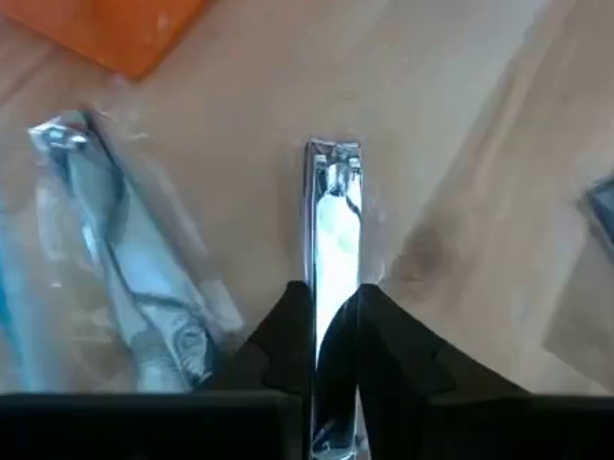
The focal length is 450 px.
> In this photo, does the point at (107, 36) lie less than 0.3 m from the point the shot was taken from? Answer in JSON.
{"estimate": true}
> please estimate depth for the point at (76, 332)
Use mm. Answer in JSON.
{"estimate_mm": 94}
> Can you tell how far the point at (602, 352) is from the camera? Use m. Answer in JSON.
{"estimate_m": 0.109}
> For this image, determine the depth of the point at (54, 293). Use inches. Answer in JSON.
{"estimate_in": 3.7}
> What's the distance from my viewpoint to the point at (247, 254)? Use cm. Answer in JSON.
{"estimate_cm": 10.4}
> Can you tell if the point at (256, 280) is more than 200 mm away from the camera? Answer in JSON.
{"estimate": false}
